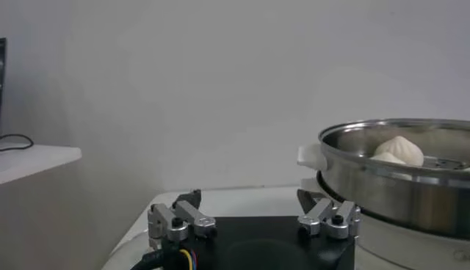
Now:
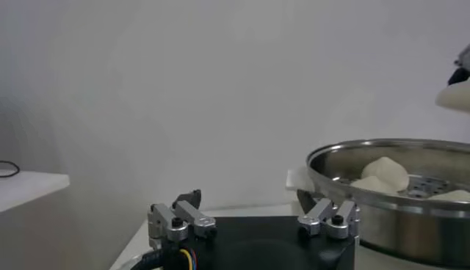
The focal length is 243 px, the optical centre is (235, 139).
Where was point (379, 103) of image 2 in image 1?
[394, 85]
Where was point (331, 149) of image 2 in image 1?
[345, 128]
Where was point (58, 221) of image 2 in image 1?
[70, 197]
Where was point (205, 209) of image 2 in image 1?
[213, 189]
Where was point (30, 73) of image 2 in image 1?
[42, 48]
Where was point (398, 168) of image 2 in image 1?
[413, 147]
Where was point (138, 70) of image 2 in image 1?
[148, 47]
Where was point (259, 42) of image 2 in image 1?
[272, 19]
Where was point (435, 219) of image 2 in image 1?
[452, 190]
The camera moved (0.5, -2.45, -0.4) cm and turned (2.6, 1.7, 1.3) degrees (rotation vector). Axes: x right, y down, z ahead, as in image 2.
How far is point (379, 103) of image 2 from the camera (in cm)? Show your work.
In image 1: (394, 85)
Lens distortion: small
Without the rotation = (394, 85) rotated by (-2.6, -1.7, -1.3) degrees = (381, 94)
Shift in y = 94 - 103 = -9 px, too small to triangulate
Depth ~ 66.4 cm
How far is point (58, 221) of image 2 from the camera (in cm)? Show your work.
In image 1: (70, 197)
Lens distortion: small
Without the rotation = (70, 197) rotated by (-2.6, -1.7, -1.3) degrees = (59, 214)
Shift in y = 214 - 221 = -7 px, too small to triangulate
Depth ~ 74.8 cm
